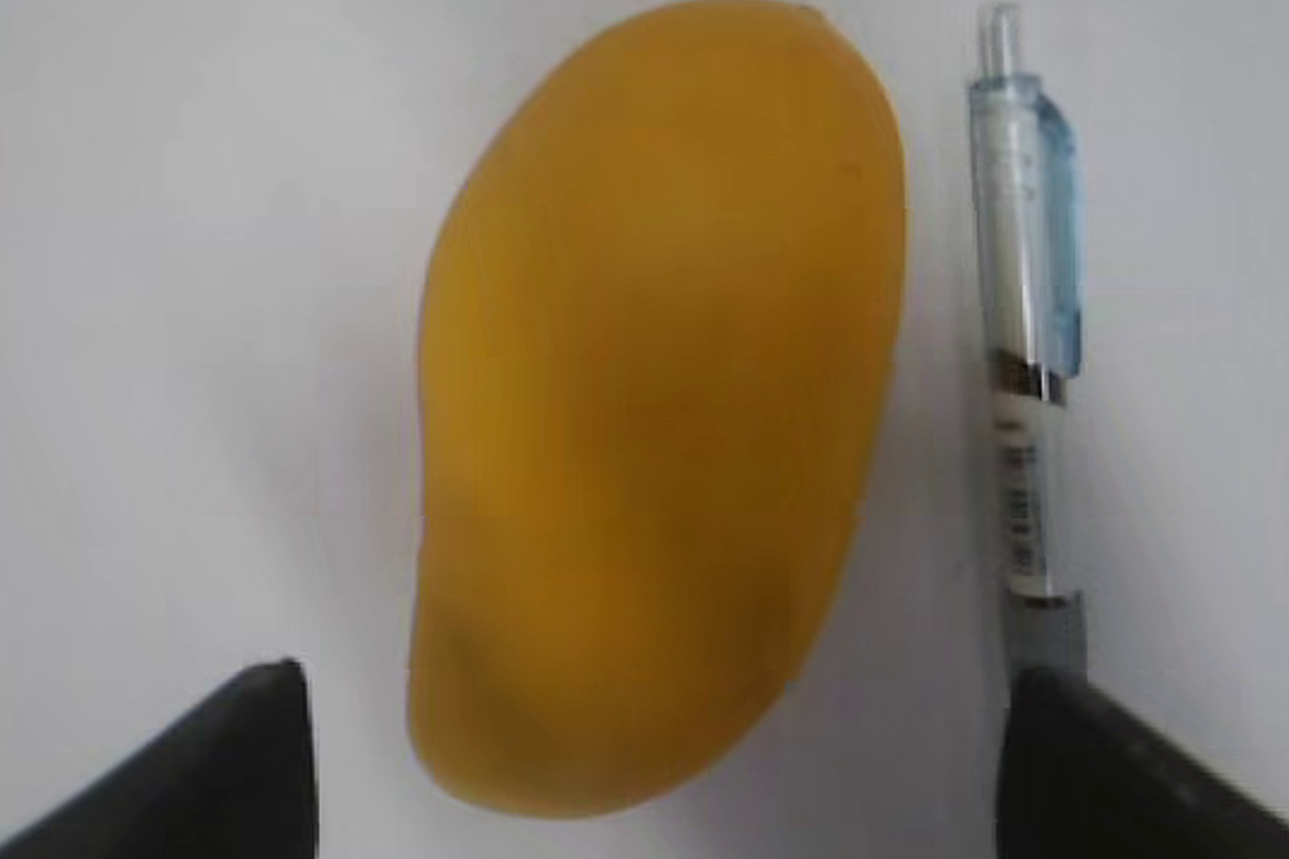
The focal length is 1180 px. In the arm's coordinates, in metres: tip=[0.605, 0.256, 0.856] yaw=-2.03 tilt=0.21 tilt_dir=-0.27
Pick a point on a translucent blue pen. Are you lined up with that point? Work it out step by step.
Translucent blue pen: pixel (1023, 140)
Spot straight below the gripper: (659, 665)
Offset right in the picture ≈ 0.054 m
Offset up in the picture ≈ 0.070 m
Picture right, in the arm's axes = (cos(yaw), sin(yaw)) = (cos(-2.03), sin(-2.03)) = (-0.443, -0.896)
Picture up, in the arm's axes = (-sin(yaw), cos(yaw)) = (0.896, -0.443)
Move = offset right × picture right + offset up × picture up = 0.054 × (-0.443, -0.896) + 0.070 × (0.896, -0.443) = (0.039, -0.079) m
Goal = tip + move = (0.605, 0.256) + (0.039, -0.079) = (0.644, 0.177) m
Distance to move = √(0.039² + (-0.079)²) = 0.088 m
Lined up (within 0.02 m)? 0.088 ≥ 0.02, so no
